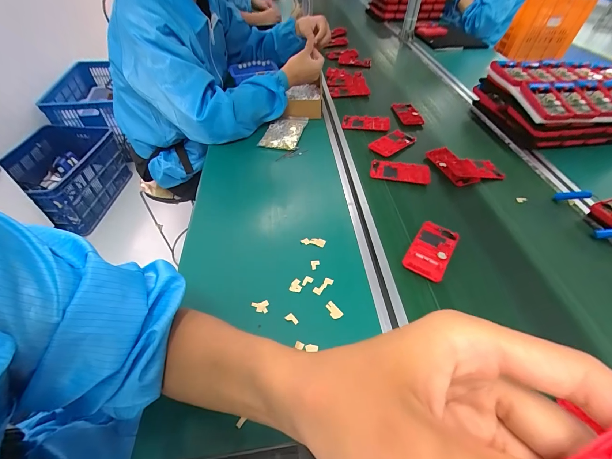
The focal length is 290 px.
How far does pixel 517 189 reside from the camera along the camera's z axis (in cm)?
60.7

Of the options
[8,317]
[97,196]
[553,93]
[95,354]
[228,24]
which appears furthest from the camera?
[97,196]

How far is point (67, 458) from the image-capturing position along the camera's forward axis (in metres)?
0.312

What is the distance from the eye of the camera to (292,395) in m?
0.140

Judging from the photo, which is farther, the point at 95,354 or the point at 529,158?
the point at 529,158

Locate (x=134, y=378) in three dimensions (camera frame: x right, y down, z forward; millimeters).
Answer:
(-143, 125, 239)

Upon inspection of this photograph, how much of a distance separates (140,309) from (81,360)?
0.175 feet

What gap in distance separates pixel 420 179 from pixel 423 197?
0.041 m

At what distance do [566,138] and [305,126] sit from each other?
2.104 ft

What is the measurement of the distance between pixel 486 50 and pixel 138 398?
6.004 feet

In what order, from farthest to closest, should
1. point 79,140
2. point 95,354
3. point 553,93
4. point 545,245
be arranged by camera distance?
1. point 79,140
2. point 553,93
3. point 545,245
4. point 95,354

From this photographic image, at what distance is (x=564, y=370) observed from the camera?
0.110 meters

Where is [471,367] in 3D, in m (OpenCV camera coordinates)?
(0.069, 0.058, 0.119)

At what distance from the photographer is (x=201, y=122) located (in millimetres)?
645

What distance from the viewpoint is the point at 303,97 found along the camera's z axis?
817 millimetres

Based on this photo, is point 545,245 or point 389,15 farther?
point 389,15

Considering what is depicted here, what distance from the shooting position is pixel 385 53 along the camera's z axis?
163.0 cm

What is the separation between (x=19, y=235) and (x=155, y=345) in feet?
0.452

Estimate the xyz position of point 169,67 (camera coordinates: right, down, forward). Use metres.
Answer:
(-0.292, -0.347, 0.611)

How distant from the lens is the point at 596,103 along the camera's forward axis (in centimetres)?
65.5

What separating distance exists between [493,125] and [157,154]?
0.965 meters

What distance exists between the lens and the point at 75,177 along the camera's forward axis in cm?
141.6

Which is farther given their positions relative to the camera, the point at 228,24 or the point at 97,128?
the point at 97,128
